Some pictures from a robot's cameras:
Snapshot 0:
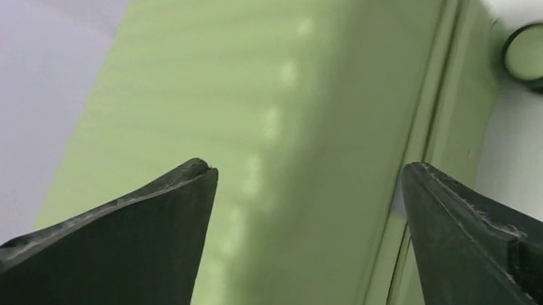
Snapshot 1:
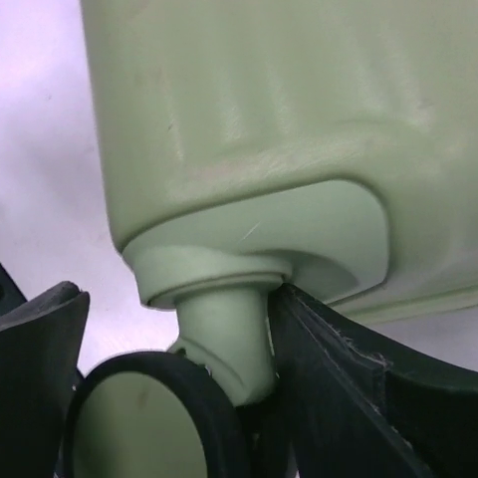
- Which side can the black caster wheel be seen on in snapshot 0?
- right
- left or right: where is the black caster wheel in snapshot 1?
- left
